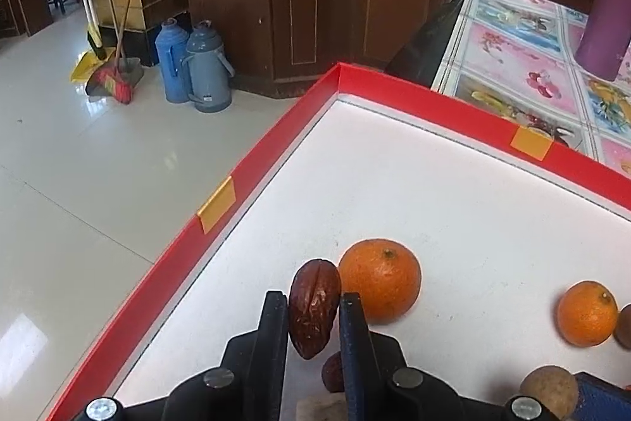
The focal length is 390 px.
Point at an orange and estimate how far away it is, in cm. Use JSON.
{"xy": [381, 280], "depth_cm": 13.8}
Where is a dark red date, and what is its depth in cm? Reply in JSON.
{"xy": [312, 315], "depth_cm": 11.8}
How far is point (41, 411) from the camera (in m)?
0.745
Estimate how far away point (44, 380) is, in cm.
80.8
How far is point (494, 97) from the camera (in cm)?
29.8
